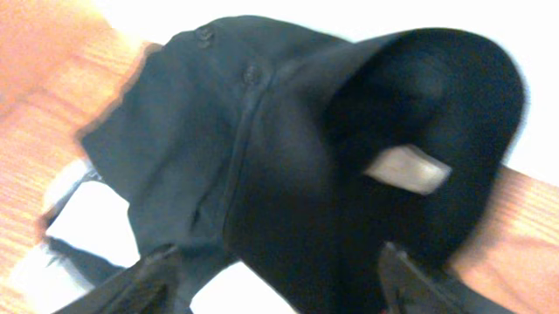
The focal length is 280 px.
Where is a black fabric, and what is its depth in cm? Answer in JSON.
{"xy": [266, 105], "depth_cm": 16.3}
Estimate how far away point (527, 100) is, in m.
0.130
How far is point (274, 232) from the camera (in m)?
0.148
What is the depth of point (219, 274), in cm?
17.6
